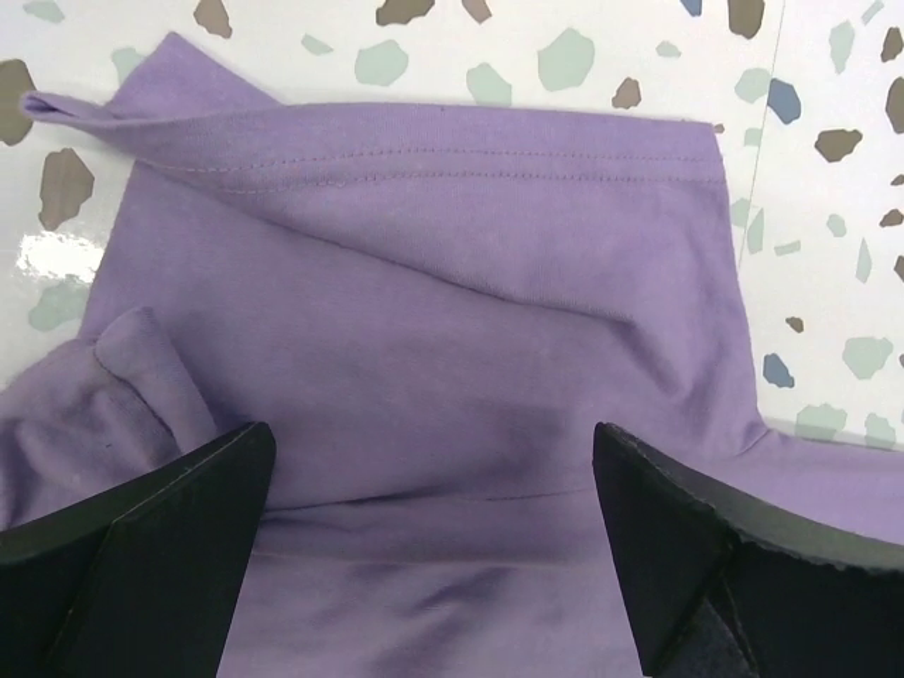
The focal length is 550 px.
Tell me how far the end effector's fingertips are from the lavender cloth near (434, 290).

Something like 42 millimeters.

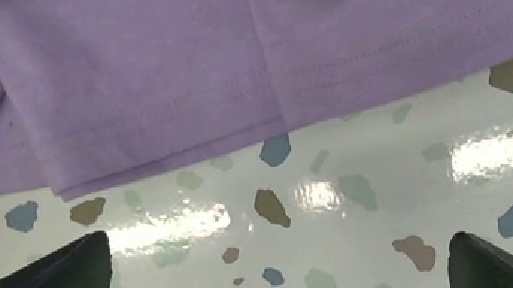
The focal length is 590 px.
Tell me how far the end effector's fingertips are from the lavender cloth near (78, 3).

Something like 147 millimeters.

